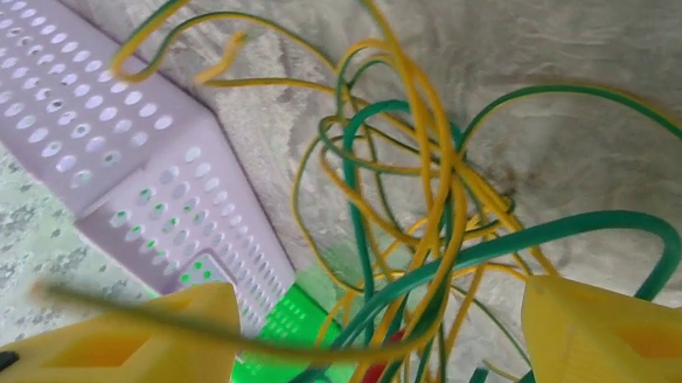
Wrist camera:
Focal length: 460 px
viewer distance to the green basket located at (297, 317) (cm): 44.8
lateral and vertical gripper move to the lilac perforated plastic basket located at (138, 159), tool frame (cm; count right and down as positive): [-11.6, 3.6]
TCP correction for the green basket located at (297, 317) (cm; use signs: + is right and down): [-7.7, 28.8]
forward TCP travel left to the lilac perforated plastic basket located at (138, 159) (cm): 12.4
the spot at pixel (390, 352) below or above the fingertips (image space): below
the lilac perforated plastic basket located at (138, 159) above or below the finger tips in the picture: above
